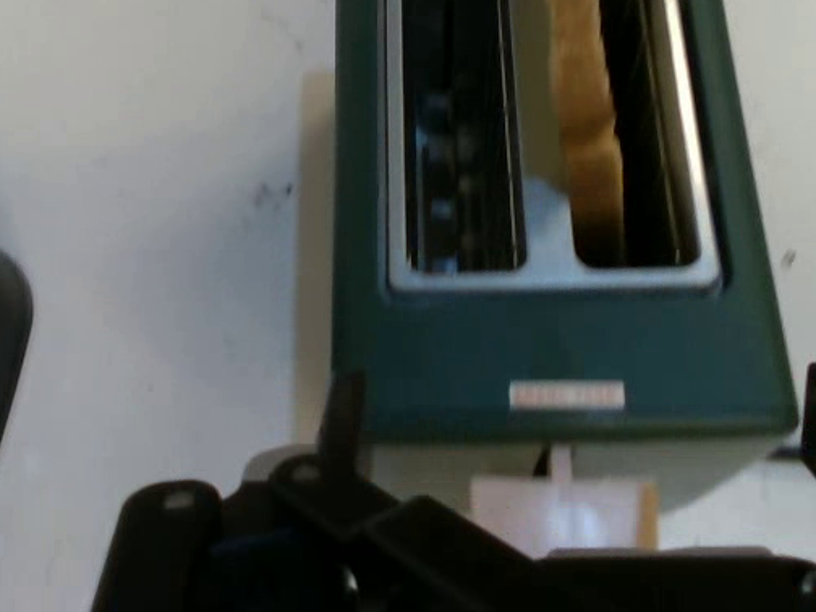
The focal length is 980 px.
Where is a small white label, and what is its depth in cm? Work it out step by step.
Position in the image: (530, 394)
Opposite edges: (509, 395), (624, 395)
Size in the image = 624 - 509 = 115 px
Physical size ~ 3.1 cm
Distance = focal length * physical size / size in the image = 980 * 3.1 / 115 = 26.4 cm
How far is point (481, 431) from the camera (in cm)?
26.5
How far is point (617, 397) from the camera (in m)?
0.26
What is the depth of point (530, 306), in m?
0.27
